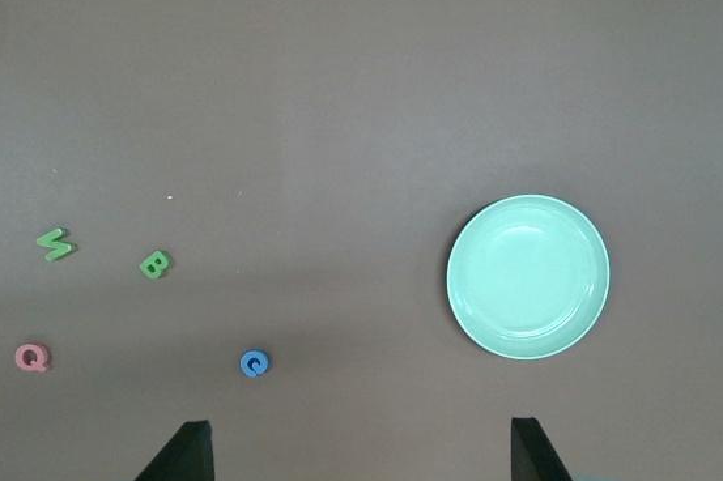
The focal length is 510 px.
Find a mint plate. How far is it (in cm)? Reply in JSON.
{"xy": [530, 276], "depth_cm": 62.0}
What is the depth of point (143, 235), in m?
0.593
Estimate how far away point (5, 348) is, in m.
0.593
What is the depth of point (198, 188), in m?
0.592
